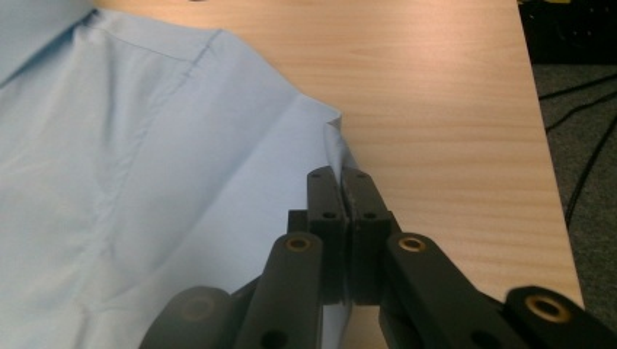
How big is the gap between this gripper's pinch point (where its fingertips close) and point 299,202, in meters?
0.053

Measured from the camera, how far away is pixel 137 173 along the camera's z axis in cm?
18.6

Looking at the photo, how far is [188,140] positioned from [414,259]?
0.164 metres

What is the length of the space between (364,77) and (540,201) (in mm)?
118

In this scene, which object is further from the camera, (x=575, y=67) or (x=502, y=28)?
(x=575, y=67)

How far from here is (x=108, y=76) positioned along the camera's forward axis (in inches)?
9.20

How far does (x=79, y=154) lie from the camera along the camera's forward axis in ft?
0.652

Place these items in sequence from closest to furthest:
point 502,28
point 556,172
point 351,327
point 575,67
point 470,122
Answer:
point 351,327, point 470,122, point 502,28, point 556,172, point 575,67

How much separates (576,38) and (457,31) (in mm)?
1164

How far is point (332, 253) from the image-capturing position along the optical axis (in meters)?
0.081

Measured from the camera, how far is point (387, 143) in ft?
0.572

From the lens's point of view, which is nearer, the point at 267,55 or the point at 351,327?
the point at 351,327

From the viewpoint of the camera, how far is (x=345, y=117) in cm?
18.7

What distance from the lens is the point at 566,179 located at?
2.756 feet

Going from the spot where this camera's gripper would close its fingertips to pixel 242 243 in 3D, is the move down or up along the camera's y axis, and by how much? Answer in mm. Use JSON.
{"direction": "down", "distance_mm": 28}

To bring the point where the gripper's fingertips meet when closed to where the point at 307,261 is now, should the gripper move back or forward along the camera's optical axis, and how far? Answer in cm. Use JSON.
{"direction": "back", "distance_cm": 4.7}

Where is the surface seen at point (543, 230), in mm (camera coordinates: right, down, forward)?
(106, 25, 142)

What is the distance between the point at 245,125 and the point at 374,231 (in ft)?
0.443

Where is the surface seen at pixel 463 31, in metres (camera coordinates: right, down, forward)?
(0.105, -0.097, 0.212)

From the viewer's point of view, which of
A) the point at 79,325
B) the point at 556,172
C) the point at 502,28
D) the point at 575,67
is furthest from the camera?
the point at 575,67

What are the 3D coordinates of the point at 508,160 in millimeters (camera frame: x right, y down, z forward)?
(102, -7, 161)

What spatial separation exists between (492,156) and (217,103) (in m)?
0.164

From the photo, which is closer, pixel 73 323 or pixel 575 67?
pixel 73 323

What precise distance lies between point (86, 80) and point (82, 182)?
93 mm

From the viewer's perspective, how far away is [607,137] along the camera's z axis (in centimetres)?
88.4

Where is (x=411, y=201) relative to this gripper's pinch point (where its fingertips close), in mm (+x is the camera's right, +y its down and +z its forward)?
(42, 7, 44)

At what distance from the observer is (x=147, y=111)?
211 mm
